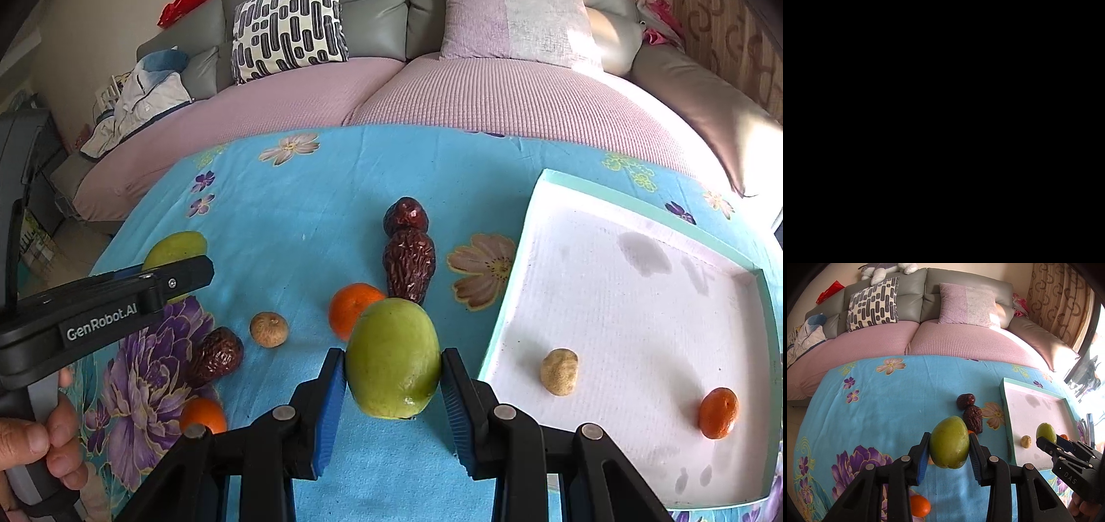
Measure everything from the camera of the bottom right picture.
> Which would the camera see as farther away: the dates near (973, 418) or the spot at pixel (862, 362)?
Ranking the dates near (973, 418) and the spot at pixel (862, 362) by depth, the farther comes out as the spot at pixel (862, 362).
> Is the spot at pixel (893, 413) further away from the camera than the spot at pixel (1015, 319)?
No
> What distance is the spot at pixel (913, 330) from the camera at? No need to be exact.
Relative to the camera, the spot at pixel (913, 330) sits at a depth of 62 cm.
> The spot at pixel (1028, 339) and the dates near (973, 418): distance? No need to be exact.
A string stretched from the spot at pixel (1028, 339) to the dates near (973, 418) would measure 80 cm.
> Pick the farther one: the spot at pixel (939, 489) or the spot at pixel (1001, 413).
Given the spot at pixel (939, 489) and the spot at pixel (1001, 413), the farther one from the lens is the spot at pixel (1001, 413).
